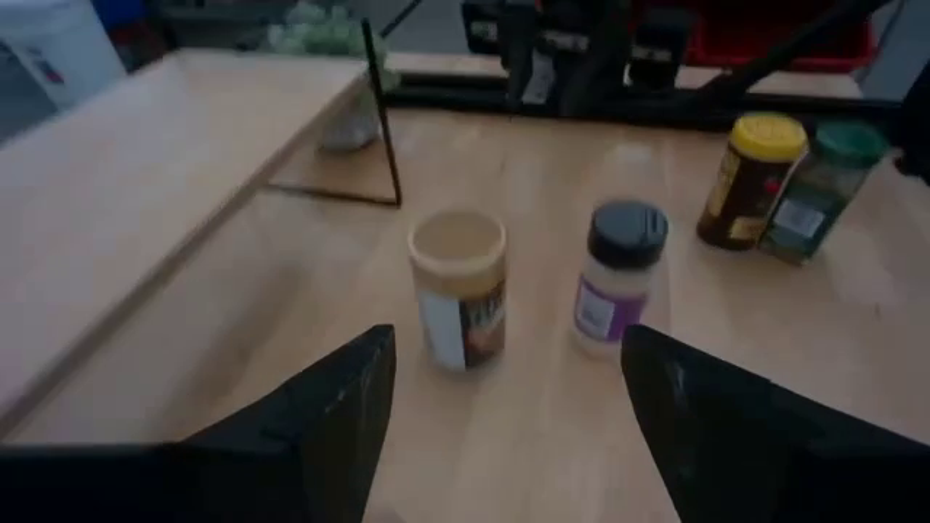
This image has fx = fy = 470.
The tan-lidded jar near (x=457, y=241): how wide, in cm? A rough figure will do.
About 5 centimeters across.

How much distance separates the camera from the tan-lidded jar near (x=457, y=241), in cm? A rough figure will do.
Close to 27 centimeters.

